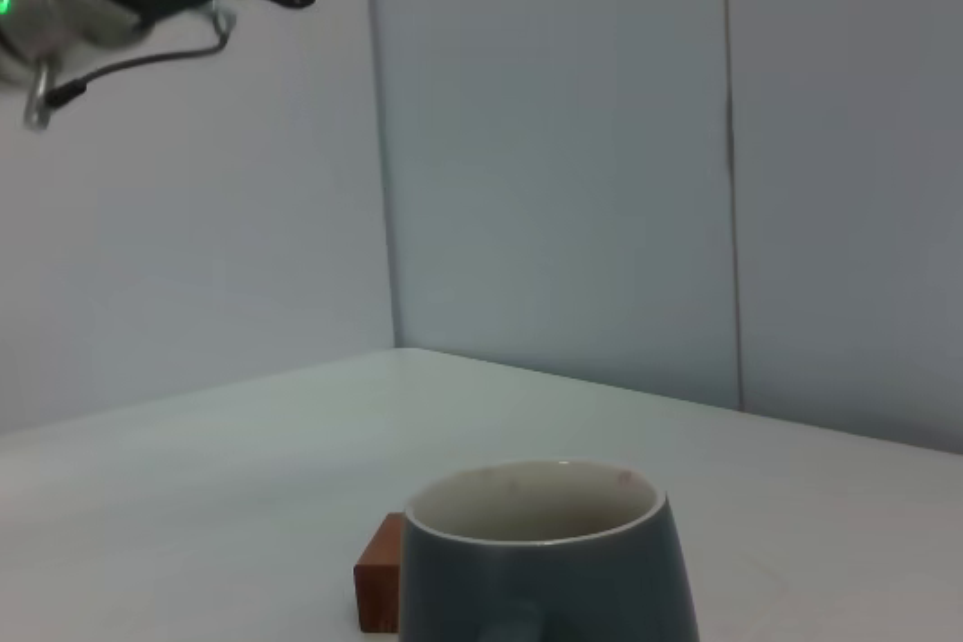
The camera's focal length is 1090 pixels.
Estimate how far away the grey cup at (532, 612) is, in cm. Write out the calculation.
Actual span ≈ 8.6 cm
Edge pixels: (399, 612), (693, 612)
Span in the image = 693 - 399 = 294 px
Depth = focal length * actual span / span in the image = 1090 * 8.6 / 294 = 31.9 cm
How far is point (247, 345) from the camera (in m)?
0.973
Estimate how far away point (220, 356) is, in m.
0.959
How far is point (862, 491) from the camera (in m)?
0.573
